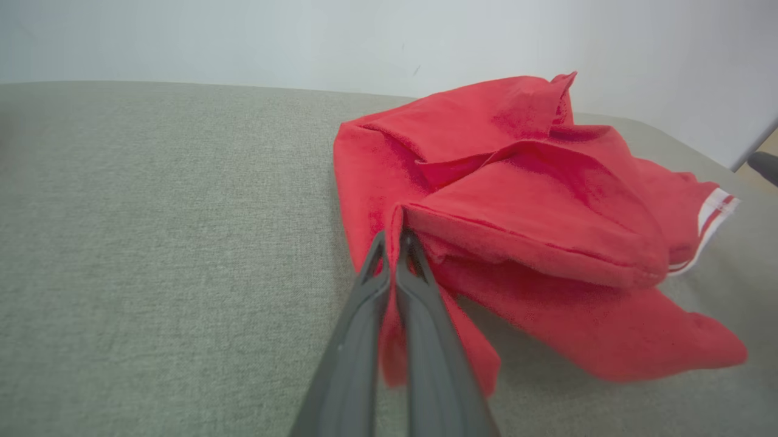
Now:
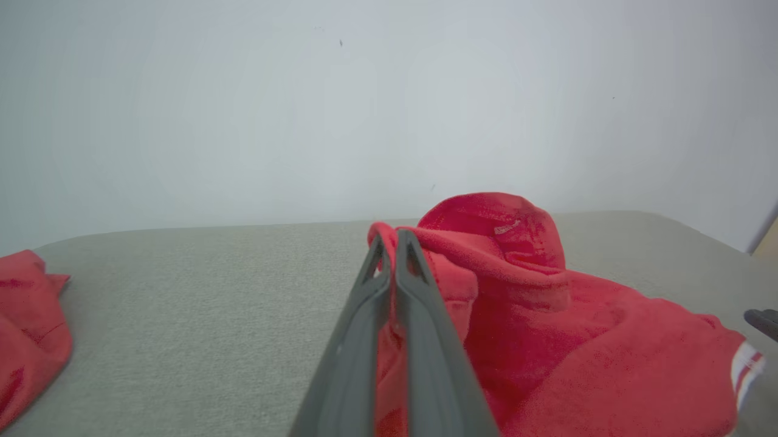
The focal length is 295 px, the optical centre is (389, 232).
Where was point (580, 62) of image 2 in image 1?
out of view
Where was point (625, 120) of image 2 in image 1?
[628, 19]
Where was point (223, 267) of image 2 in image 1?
[165, 107]
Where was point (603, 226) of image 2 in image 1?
[584, 122]
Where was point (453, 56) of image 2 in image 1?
out of view
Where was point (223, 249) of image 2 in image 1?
[166, 93]
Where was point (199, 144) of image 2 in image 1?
out of view
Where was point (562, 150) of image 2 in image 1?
[557, 44]
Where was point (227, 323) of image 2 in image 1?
[165, 152]
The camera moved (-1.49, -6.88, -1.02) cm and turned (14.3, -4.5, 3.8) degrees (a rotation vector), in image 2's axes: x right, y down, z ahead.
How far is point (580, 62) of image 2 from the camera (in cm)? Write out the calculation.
Match in image 1: out of view, so can't triangulate
Estimated depth ≈ 55.3 cm
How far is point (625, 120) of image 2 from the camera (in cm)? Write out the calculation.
Match in image 1: (628, 19)
Lens distortion: too large to triangulate
Estimated depth ≈ 62.6 cm
